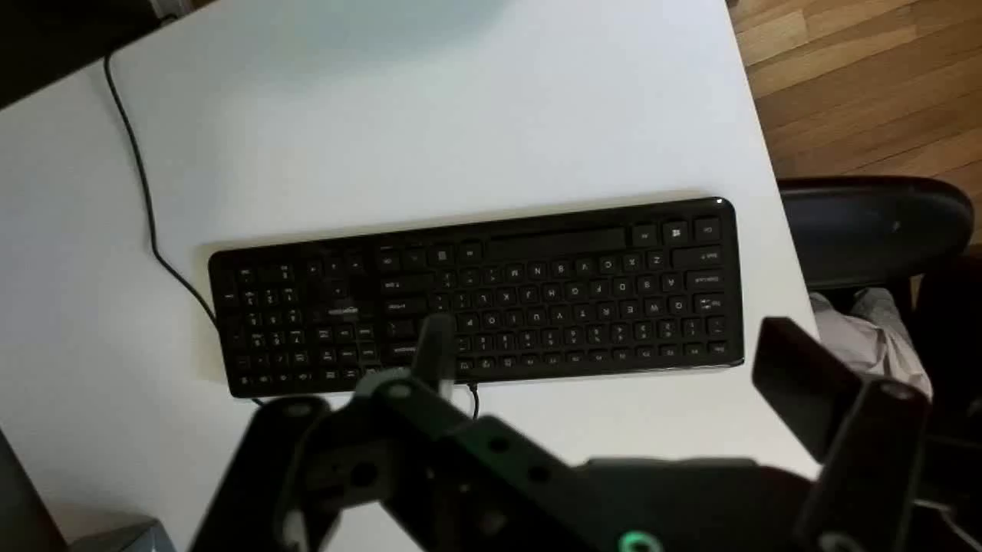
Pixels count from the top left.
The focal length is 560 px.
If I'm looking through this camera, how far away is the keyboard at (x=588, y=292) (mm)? About 458 millimeters from the camera.
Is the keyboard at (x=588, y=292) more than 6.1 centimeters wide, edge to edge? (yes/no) Yes.
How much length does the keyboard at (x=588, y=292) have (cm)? It comes to about 45.0 centimeters.
